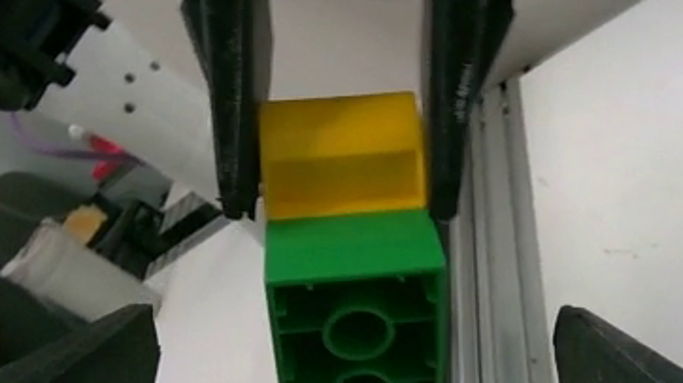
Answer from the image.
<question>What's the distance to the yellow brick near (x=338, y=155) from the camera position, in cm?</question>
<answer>14.3 centimeters</answer>
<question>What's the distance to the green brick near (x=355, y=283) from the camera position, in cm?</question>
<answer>14.1 centimeters</answer>
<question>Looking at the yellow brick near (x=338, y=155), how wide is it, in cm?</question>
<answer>3.1 centimeters</answer>
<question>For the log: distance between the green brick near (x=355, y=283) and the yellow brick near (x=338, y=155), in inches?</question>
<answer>1.0 inches</answer>
